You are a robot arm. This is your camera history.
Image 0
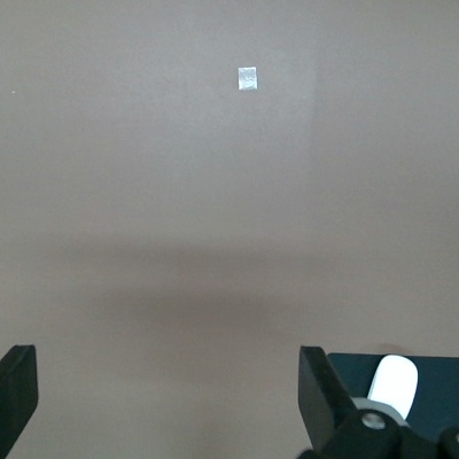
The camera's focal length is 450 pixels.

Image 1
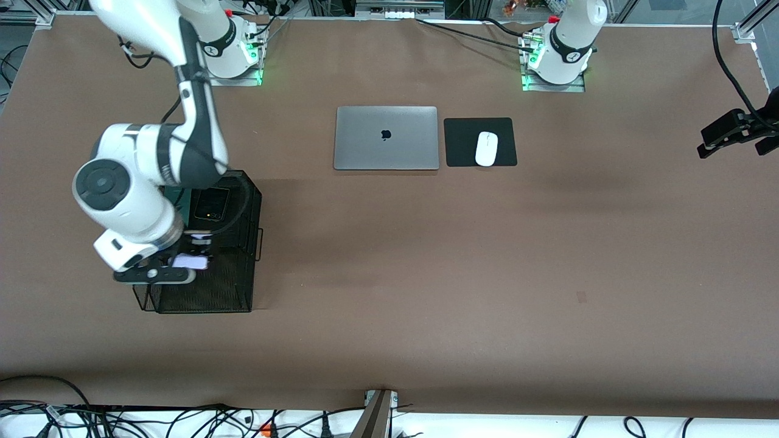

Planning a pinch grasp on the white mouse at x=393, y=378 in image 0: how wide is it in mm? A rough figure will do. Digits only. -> 59
